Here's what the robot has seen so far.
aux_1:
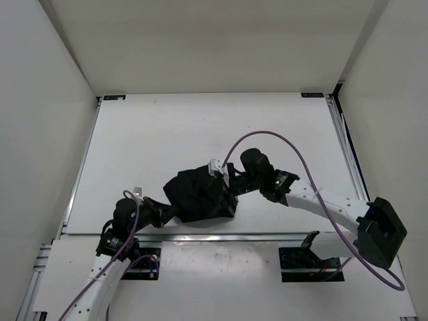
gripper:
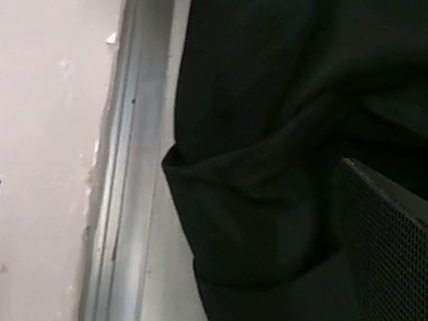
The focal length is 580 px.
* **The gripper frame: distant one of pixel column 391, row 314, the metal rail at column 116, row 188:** metal rail at column 116, row 188
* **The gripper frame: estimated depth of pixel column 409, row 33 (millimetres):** 206
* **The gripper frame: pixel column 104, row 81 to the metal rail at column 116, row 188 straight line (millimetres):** 63
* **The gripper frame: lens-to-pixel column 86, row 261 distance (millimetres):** 314
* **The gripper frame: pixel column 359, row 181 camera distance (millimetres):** 136
